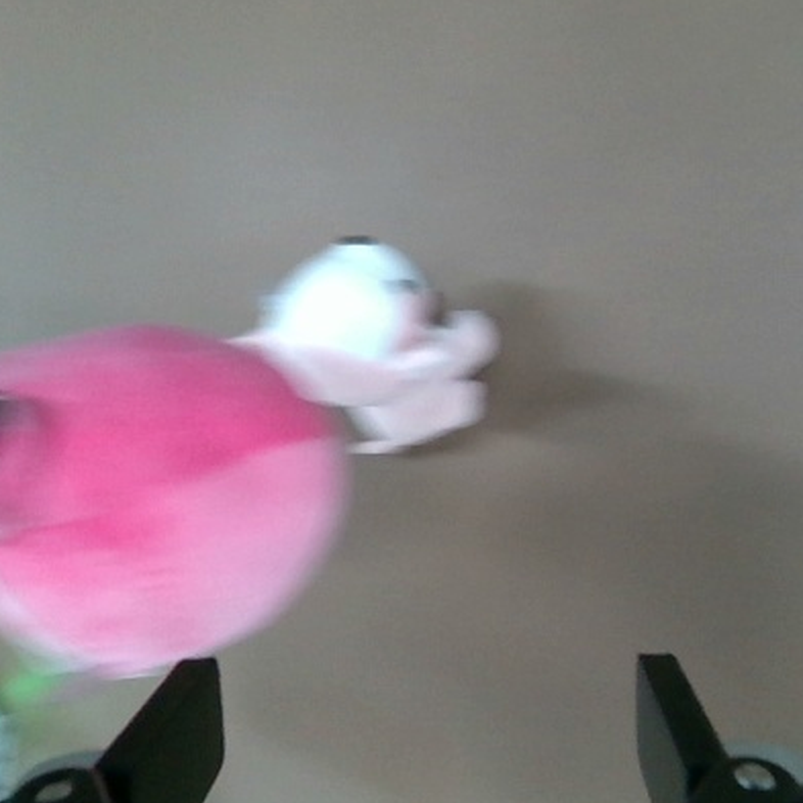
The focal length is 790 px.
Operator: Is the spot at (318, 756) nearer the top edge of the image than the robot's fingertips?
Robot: No.
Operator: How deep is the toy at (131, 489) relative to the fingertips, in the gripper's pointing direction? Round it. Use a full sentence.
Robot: Along the tool axis, the toy at (131, 489) sits beyond the tool tip by 9 centimeters.
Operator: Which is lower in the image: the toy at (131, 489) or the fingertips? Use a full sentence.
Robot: In the image, the fingertips appear lower than the toy at (131, 489).
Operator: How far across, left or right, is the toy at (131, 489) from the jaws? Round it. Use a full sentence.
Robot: The lateral shift required before the jaws line up with the toy at (131, 489) is 10 centimeters to the left.
